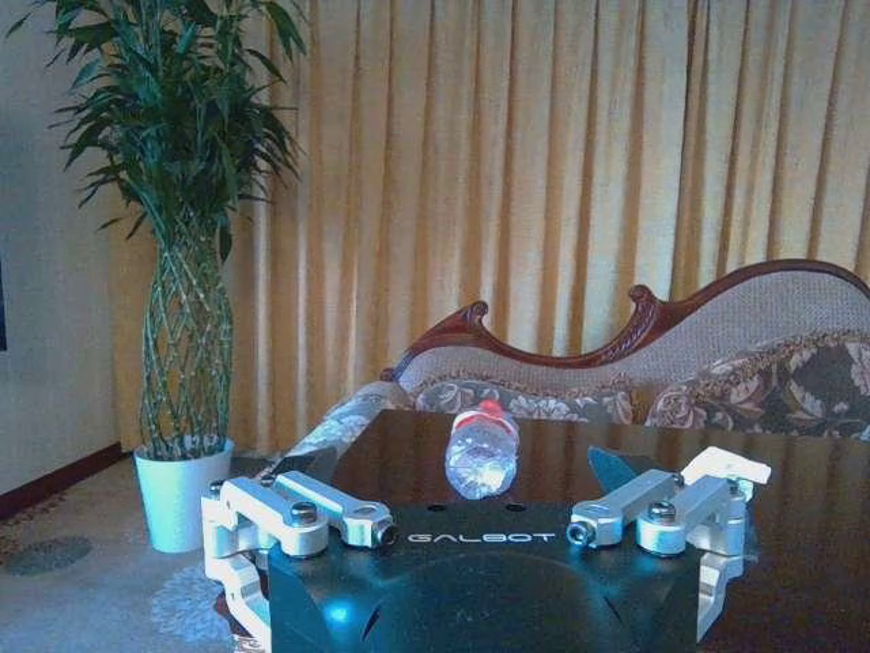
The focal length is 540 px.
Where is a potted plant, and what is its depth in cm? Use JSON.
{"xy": [165, 91], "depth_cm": 166.8}
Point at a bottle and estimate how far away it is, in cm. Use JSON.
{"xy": [484, 441], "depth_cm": 47.3}
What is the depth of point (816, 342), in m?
1.56
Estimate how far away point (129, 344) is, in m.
2.62
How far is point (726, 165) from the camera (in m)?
2.30
